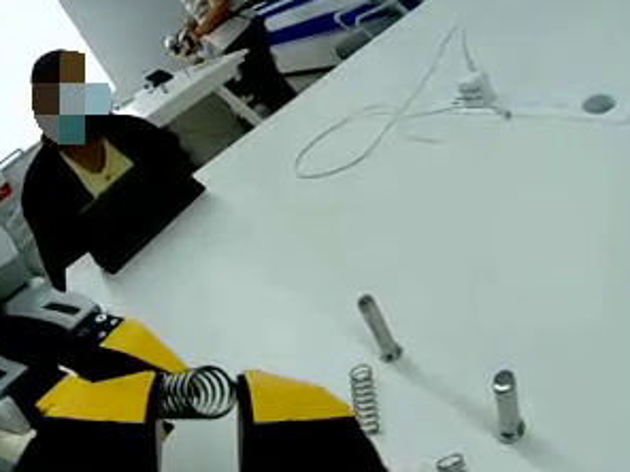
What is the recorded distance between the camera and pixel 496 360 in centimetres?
27.0

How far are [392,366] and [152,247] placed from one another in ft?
1.626

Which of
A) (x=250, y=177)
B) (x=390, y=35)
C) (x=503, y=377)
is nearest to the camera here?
(x=503, y=377)

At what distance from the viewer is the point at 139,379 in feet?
0.332

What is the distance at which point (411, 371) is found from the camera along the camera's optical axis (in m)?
0.298

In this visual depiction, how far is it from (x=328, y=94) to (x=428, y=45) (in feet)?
0.748

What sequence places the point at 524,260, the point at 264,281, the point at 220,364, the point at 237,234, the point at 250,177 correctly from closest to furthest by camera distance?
the point at 524,260 → the point at 220,364 → the point at 264,281 → the point at 237,234 → the point at 250,177

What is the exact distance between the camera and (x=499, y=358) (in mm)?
270

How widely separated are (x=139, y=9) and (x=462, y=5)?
14.615 ft

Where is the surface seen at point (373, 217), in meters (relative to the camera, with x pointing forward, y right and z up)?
(0.469, 0.062, 0.018)

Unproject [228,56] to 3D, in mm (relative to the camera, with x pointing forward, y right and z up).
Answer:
(2366, -467, 1020)

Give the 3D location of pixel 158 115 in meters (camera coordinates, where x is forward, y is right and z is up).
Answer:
(2.101, -0.781, 0.604)

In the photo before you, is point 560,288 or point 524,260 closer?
point 560,288

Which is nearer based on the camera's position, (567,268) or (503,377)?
(503,377)

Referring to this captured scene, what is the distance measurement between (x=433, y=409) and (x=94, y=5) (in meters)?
5.119

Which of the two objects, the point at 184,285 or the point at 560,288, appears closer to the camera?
the point at 560,288

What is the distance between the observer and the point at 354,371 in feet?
1.056

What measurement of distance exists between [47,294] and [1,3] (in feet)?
16.854

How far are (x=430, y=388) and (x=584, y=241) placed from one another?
0.156 metres

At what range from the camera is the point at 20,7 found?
3.551 m

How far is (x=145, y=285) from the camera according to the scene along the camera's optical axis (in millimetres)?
587

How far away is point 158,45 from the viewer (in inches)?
174.19

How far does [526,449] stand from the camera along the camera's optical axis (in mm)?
212
